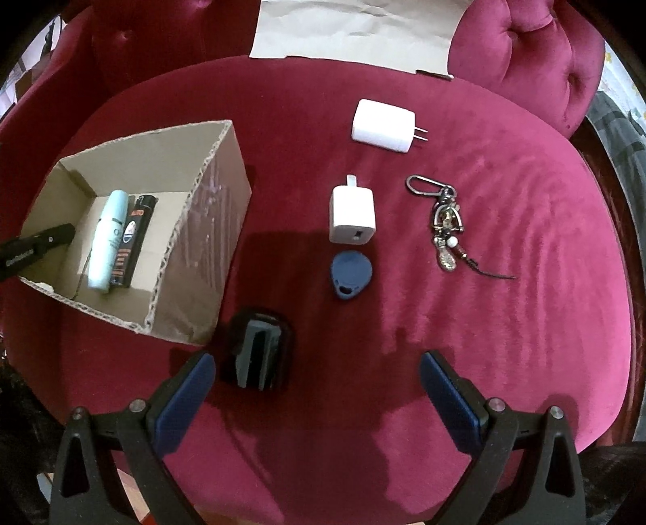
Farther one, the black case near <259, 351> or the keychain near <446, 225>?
the keychain

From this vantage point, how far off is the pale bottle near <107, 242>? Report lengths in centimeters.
around 13.7 centimeters

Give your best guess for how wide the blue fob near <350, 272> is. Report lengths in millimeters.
around 28 millimeters

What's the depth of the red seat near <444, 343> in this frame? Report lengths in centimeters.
around 14.8 centimeters

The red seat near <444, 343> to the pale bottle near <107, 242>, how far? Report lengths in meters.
around 0.258 meters

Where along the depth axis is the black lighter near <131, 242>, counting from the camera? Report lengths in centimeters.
around 14.8 centimeters

